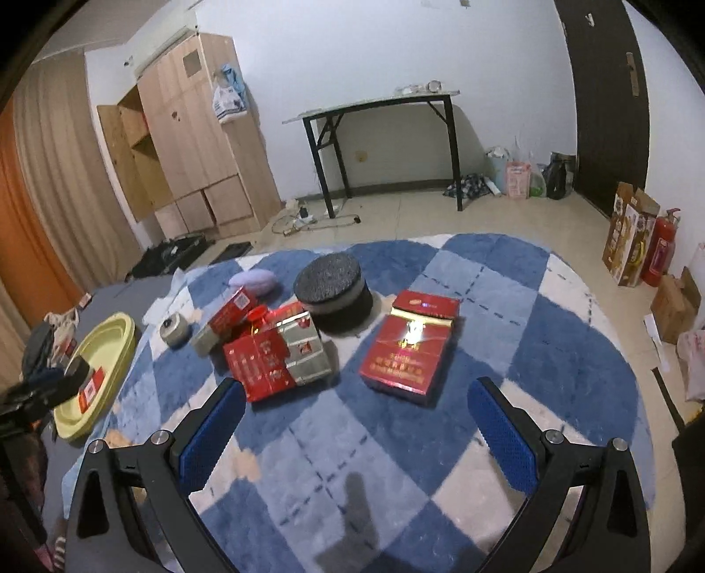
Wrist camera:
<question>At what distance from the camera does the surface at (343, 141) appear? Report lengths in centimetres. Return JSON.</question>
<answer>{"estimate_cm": 193}</answer>
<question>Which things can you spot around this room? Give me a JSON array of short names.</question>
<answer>["red and gold boxes", "round black sponge-like object", "roll of tape", "yellow-green basin", "wooden wardrobe", "table with black legs", "curtains", "dark door", "fire extinguisher", "cardboard boxes", "gripper fingers with blue pads"]</answer>
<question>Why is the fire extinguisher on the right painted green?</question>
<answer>The fire extinguisher isn't green; it's red.</answer>
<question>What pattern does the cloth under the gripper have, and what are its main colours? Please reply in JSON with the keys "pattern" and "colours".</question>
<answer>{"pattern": "checked diamonds with dashed lines", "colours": ["blue", "light blue", "white"]}</answer>
